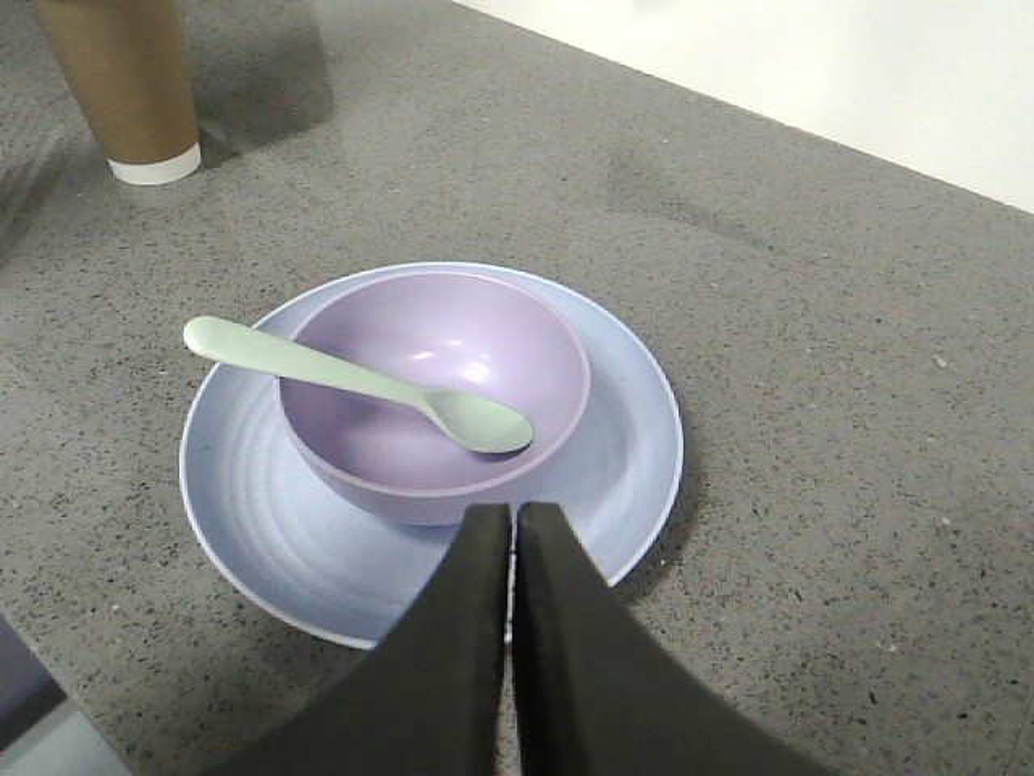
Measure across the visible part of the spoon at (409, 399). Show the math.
Physical span ≈ 15.8 cm
Endpoints: (189, 323), (531, 442)
Span in pixels = √((531 − 189)² + (442 − 323)²) = 362 px
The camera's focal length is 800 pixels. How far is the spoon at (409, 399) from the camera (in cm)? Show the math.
Depth = focal length × physical span ÷ span in pixels = 800 × 15.8 ÷ 362 = 34.9 cm
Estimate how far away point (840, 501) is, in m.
0.384
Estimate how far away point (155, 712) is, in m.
0.307
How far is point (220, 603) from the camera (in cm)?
33.9
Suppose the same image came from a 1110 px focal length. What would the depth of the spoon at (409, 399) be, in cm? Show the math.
Depth = focal length × physical span ÷ span in pixels = 1110 × 15.8 ÷ 362 = 48.4 cm
